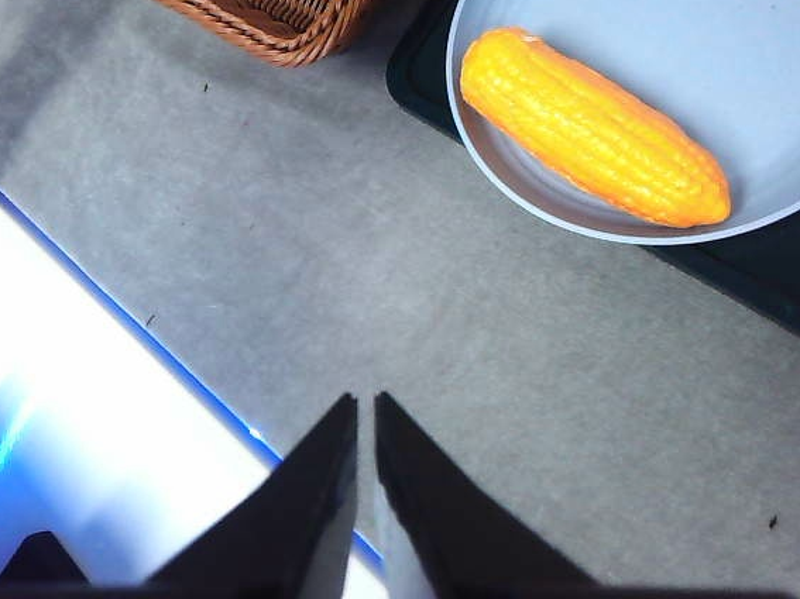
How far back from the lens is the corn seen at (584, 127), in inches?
about 10.9in

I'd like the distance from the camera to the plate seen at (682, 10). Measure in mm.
about 311mm

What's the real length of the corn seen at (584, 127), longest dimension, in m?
about 0.135m

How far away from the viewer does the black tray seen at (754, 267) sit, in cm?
about 28.0cm

